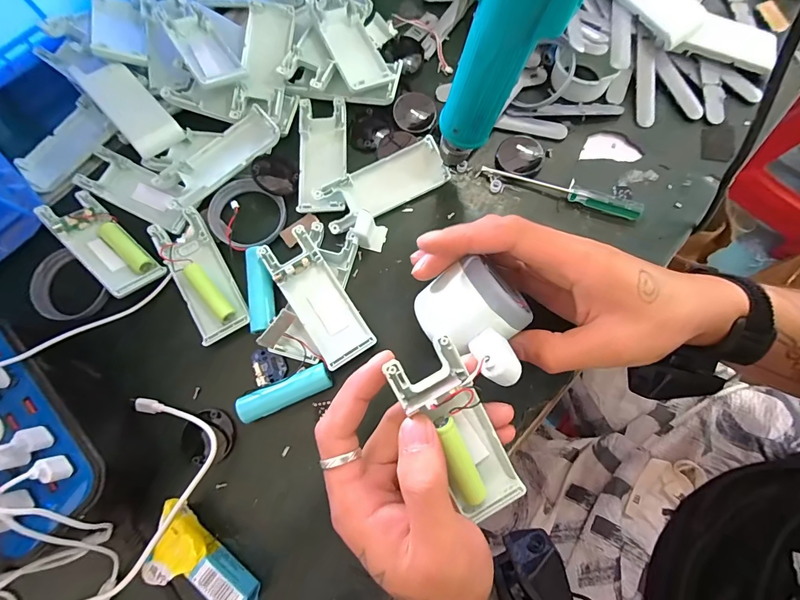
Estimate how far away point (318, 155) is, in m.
0.320
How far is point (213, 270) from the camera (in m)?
0.296
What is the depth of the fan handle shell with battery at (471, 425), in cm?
21.3
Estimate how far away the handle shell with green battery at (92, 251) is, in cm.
30.5
